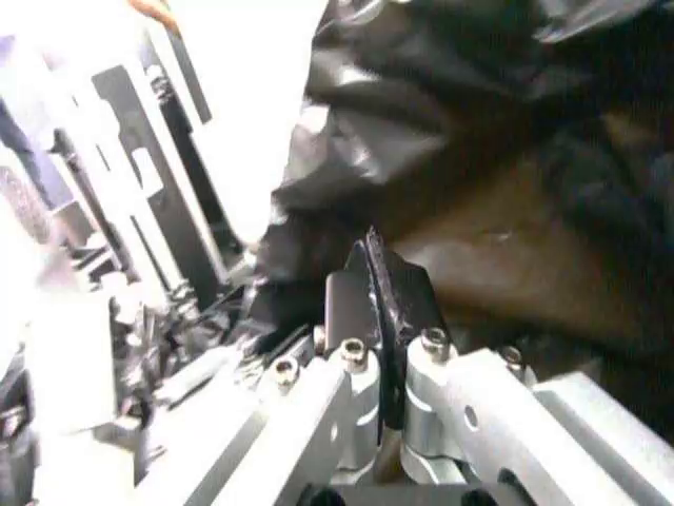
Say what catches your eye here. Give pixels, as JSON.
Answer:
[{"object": "garbage bag", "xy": [421, 137]}]

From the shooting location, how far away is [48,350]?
0.137 meters

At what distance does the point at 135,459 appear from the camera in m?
0.152

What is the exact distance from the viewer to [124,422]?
0.508ft

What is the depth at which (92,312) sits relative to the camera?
14.6 centimetres

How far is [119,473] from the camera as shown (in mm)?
144

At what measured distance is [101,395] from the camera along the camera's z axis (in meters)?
0.145
